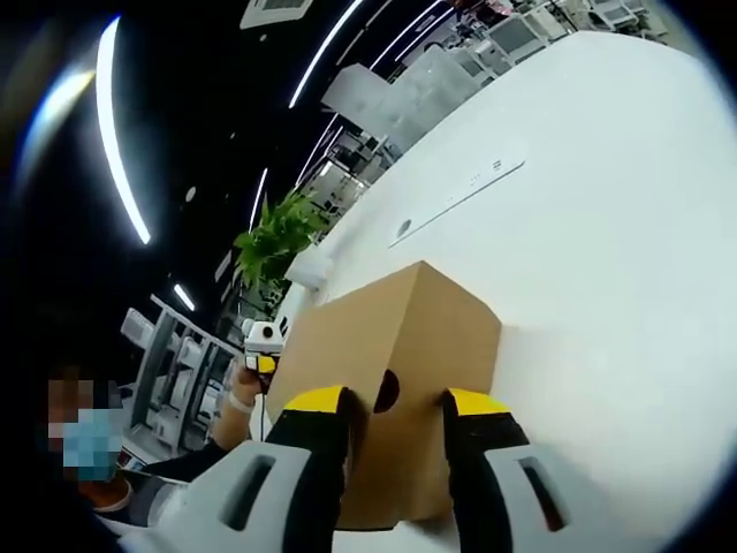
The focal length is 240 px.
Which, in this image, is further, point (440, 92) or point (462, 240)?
point (440, 92)

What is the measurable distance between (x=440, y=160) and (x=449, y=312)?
1.502 ft

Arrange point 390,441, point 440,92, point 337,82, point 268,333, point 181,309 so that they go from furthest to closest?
point 337,82 → point 181,309 → point 440,92 → point 268,333 → point 390,441

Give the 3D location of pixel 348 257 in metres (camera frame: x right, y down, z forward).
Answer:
(-0.106, -0.068, 0.687)

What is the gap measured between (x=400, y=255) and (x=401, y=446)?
12.77 inches

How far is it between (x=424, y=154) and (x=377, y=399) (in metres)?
0.66

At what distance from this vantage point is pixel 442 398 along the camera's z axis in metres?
0.11

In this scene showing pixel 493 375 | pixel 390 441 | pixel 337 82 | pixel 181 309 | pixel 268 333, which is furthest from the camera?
pixel 337 82

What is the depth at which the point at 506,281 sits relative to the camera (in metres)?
0.19

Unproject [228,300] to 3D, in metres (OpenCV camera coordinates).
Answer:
(-3.492, 0.421, 4.573)

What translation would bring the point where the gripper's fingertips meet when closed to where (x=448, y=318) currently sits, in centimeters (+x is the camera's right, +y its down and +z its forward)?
(2.3, -3.5, 0.1)

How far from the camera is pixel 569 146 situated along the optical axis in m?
0.18

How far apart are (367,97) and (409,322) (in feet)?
17.43

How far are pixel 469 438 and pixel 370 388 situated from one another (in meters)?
0.05

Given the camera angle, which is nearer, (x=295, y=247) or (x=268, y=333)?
(x=268, y=333)

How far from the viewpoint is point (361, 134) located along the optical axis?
452.6cm

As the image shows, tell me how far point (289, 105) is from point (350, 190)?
234.1cm

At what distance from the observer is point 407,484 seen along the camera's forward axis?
9.1cm

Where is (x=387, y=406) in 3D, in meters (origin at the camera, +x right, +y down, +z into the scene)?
(0.001, 0.056, 0.099)

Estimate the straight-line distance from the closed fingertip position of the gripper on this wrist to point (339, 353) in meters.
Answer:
0.05

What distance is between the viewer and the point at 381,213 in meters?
0.63

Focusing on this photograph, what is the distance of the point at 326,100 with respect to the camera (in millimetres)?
3996

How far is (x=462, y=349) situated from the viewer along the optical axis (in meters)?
0.13

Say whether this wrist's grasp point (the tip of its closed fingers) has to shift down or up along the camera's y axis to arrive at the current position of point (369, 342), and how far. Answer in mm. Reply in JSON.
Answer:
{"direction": "up", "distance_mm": 23}

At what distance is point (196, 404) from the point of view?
166.1 centimetres

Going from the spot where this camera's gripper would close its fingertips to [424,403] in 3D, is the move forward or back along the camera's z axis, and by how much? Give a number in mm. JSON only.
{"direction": "back", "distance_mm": 21}

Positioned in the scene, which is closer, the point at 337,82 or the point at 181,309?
the point at 181,309
